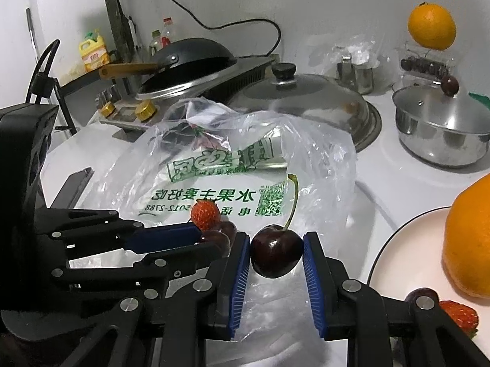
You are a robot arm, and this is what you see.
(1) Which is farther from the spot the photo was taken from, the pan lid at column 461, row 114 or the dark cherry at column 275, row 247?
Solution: pan lid
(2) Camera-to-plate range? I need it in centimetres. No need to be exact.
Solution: 17
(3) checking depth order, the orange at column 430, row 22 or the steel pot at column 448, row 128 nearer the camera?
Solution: steel pot
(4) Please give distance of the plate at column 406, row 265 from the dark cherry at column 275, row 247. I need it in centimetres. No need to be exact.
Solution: 13
